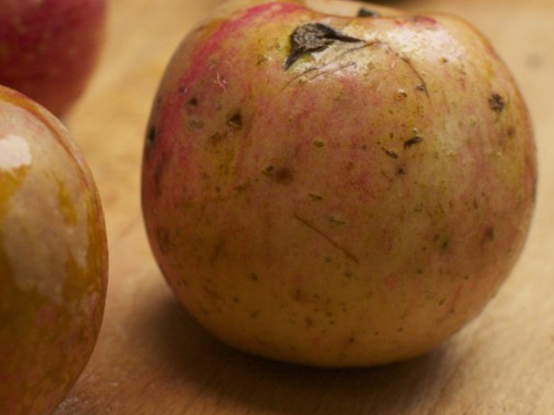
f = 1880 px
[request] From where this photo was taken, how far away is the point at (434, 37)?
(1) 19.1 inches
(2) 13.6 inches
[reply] 2
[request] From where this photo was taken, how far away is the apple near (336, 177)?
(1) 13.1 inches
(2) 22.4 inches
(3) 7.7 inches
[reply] 1
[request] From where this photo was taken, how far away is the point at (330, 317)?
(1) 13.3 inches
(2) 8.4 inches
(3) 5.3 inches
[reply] 1
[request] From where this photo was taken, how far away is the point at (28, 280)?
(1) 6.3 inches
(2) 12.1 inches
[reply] 2
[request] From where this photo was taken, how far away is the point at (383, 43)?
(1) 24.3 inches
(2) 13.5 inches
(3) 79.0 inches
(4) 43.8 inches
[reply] 2
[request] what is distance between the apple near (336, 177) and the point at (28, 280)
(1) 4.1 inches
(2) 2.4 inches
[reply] 2
